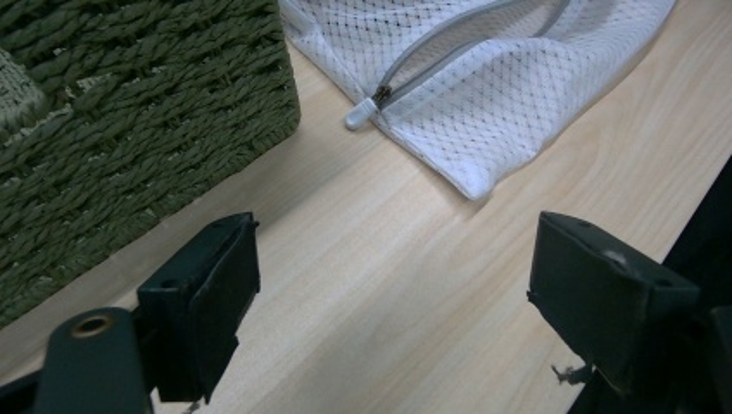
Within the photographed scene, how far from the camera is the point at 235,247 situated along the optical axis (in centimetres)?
8.3

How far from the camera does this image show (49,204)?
130 mm

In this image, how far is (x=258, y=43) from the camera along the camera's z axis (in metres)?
0.155

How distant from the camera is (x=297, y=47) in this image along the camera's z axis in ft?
0.791

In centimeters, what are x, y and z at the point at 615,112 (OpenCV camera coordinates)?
(14.8, -5.6, 22.0)

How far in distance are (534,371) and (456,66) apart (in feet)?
0.508

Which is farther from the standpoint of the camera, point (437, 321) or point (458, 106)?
point (458, 106)

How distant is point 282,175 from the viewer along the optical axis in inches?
7.48

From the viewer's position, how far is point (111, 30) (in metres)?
0.112

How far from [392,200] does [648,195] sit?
131mm

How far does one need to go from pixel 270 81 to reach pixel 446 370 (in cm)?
14.3

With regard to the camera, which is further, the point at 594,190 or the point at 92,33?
the point at 594,190

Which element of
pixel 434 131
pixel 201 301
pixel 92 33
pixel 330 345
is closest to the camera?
pixel 201 301

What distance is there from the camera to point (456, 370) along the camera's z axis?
0.145 metres

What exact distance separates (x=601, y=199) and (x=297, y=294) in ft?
0.513

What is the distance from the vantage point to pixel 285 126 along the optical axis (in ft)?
0.638

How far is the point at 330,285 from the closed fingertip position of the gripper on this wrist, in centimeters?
5.9

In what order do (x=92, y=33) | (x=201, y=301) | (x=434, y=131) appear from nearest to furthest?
(x=201, y=301)
(x=92, y=33)
(x=434, y=131)

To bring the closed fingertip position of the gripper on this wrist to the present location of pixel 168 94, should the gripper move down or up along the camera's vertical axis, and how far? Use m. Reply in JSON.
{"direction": "up", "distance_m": 0.050}

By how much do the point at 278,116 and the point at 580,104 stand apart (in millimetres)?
169

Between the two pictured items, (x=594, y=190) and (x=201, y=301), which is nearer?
(x=201, y=301)

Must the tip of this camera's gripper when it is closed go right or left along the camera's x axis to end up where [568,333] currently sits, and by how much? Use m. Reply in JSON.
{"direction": "right", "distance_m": 0.034}

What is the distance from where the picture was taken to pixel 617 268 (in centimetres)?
6.8

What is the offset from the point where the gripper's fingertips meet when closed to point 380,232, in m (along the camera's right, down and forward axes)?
(-0.003, 0.004, 0.062)

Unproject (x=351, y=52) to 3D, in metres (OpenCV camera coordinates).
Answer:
(-0.009, -0.094, 0.226)

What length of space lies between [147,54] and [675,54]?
0.313 meters

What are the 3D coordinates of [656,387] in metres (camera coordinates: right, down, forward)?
(0.049, 0.031, 0.063)
